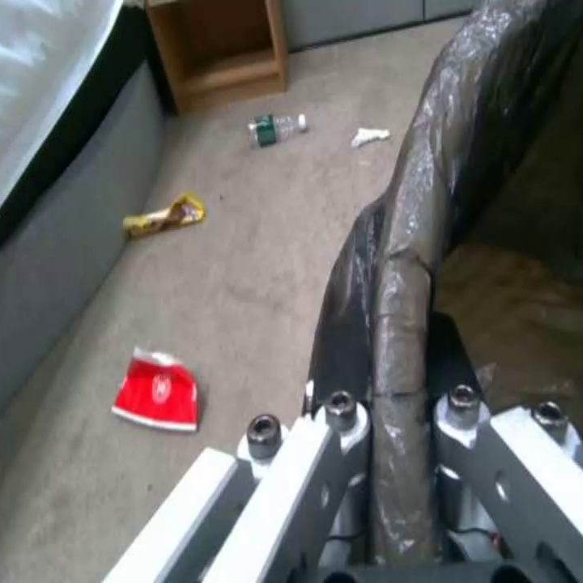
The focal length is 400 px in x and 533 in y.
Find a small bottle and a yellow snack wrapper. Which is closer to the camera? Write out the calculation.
Small bottle: at (270, 130), depth ≈ 117.3 cm
Yellow snack wrapper: at (185, 211), depth ≈ 101.0 cm
Comparison: 101.0 < 117.3
Closer to the camera: yellow snack wrapper
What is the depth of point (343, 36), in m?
1.633
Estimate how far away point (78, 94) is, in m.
0.871
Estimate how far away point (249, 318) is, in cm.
78.9
